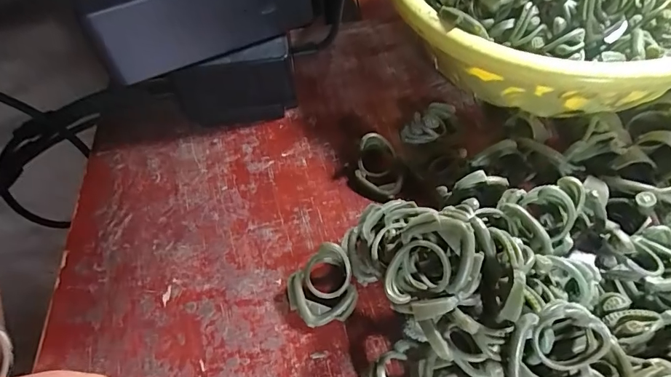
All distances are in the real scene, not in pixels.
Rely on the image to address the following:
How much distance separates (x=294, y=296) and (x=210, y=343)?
0.151 feet

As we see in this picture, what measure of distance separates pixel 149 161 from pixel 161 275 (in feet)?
0.288

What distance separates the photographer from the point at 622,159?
0.230m

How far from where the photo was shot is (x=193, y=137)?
0.956 ft

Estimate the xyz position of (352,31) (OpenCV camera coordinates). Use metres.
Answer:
(0.015, -0.134, 0.361)

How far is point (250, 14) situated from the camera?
10.46 inches

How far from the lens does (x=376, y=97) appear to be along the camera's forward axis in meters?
0.308

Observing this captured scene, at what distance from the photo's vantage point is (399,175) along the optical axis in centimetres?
25.3

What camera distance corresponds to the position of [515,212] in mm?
190

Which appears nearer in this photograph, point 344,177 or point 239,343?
point 239,343

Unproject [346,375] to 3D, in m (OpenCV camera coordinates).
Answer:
(0.005, 0.086, 0.194)

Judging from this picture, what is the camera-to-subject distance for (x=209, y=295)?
8.74 inches

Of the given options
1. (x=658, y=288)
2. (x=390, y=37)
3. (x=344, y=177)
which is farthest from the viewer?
(x=390, y=37)

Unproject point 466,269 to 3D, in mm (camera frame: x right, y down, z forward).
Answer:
(52, 32, 166)

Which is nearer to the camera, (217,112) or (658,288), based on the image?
(658,288)

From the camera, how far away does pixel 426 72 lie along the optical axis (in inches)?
12.66

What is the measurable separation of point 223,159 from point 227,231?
56 millimetres

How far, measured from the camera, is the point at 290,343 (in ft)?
0.670

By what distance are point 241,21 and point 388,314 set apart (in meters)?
0.207

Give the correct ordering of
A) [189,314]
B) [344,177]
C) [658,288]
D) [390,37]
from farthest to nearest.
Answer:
[390,37] → [344,177] → [189,314] → [658,288]

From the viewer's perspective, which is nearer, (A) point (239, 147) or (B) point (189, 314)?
(B) point (189, 314)

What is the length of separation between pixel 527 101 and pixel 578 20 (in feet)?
0.164

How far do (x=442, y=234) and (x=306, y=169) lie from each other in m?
0.120
